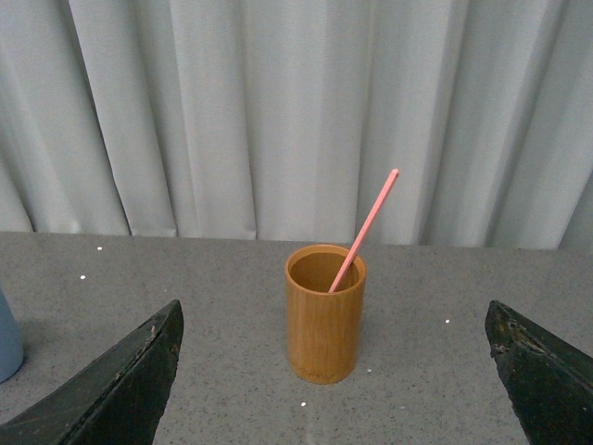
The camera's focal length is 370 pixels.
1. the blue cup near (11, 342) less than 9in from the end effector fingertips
no
